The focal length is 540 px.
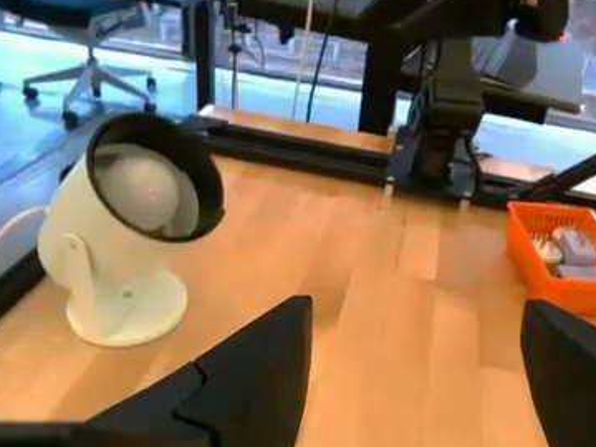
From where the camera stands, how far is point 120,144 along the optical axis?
17.42 inches

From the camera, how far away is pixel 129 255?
1.368 ft

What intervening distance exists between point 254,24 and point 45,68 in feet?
8.15

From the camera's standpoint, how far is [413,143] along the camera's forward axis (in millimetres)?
820

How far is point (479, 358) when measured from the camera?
0.49 meters

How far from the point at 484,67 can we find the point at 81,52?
3.17 m

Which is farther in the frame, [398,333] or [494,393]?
[398,333]

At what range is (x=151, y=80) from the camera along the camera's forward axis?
317.5 centimetres

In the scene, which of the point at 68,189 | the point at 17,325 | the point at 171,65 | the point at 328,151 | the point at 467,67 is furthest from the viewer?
the point at 171,65

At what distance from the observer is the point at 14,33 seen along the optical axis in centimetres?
374.6

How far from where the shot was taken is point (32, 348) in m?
0.48

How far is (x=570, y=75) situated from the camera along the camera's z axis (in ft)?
3.58

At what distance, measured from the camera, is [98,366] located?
46.7 centimetres

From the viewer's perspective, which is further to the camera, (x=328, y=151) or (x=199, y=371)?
(x=328, y=151)

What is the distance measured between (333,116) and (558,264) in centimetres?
225.5

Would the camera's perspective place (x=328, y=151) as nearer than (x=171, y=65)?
Yes

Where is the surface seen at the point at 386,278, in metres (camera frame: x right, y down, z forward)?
(0.099, 0.061, 0.586)

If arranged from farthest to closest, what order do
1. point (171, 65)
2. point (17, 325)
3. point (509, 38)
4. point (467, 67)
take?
point (171, 65) > point (509, 38) > point (467, 67) > point (17, 325)

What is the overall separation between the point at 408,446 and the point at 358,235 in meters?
0.29

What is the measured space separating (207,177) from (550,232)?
430mm

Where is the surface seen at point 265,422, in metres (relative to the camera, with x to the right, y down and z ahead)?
(-0.004, 0.028, 0.076)

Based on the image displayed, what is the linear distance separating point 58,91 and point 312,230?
2.88m

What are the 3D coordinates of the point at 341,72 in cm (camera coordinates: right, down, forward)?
(26.0, -86.9, 307.4)
